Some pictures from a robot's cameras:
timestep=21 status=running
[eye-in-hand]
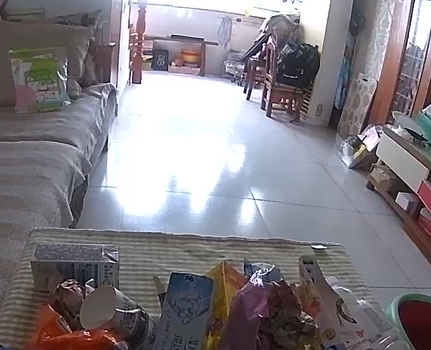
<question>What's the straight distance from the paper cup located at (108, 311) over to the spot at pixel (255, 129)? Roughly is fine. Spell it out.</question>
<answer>Two hundred fifty-six centimetres.</answer>
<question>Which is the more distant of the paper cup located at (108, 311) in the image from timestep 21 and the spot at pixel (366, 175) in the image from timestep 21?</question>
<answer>The spot at pixel (366, 175) in the image from timestep 21.</answer>
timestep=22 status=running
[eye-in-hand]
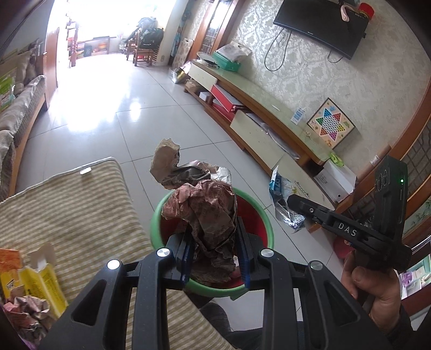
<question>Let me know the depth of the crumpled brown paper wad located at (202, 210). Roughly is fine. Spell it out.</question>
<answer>Nine centimetres.</answer>
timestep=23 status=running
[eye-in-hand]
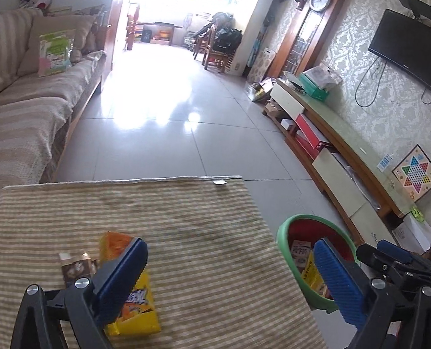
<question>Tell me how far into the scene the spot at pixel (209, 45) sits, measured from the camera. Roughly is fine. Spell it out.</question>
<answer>Two hundred fifty-six centimetres.</answer>
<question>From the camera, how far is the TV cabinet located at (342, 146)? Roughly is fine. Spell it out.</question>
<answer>One hundred eleven centimetres.</answer>
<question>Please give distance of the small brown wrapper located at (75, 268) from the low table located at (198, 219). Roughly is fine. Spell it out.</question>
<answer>Twenty-two centimetres.</answer>
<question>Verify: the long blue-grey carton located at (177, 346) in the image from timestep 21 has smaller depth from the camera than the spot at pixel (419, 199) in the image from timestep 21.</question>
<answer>Yes.</answer>
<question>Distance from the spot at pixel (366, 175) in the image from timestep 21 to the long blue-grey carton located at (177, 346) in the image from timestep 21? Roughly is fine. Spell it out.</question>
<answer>Two hundred thirty-three centimetres.</answer>
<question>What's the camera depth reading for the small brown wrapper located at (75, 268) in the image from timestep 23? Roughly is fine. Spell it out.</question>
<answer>Twenty centimetres.</answer>
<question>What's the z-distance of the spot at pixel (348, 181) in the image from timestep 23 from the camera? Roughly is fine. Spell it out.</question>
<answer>One hundred seven centimetres.</answer>
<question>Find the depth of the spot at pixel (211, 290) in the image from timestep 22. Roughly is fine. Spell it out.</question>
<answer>Twenty-two centimetres.</answer>
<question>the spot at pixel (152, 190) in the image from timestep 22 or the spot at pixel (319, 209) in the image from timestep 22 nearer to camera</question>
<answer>The spot at pixel (319, 209) in the image from timestep 22.</answer>
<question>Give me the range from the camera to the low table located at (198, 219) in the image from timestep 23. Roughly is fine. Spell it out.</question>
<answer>Thirty-five centimetres.</answer>
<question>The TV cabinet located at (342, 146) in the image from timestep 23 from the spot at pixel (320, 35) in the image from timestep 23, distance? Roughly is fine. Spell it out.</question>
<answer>One hundred twenty-eight centimetres.</answer>
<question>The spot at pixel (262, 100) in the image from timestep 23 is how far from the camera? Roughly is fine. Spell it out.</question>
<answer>Two hundred fourteen centimetres.</answer>
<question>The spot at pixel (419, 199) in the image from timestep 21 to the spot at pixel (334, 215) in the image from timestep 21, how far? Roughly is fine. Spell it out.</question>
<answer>Forty-five centimetres.</answer>
